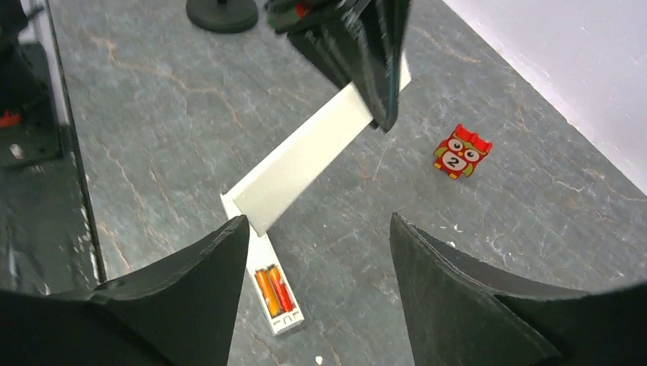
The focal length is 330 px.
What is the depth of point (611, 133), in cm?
53.6
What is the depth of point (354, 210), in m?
0.40
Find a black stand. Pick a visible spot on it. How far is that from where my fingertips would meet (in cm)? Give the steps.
Where the fingertips would meet: pixel (318, 222), depth ≈ 14.9 cm
Black stand: pixel (223, 17), depth ≈ 51.8 cm
Forward = object depth - fingertip depth = 51.8 - 14.9 = 36.9 cm
Right of the fingertips ≈ -15.5 cm
Down from the fingertips ≈ -28.1 cm
Total distance = √(forward² + right² + down²) = √(36.9² + (-15.5)² + (-28.1)²) = 48.9 cm
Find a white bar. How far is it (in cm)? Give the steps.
Location: (277, 181)
Edges: (287, 138), (319, 173)
Size in pixels = √((319 - 287)² + (173 - 138)²) = 47 px
Physical size ≈ 2.5 cm
Depth = focal length × physical size / size in pixels = 330 × 2.5 / 47 = 17.6 cm
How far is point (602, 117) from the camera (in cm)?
54.1
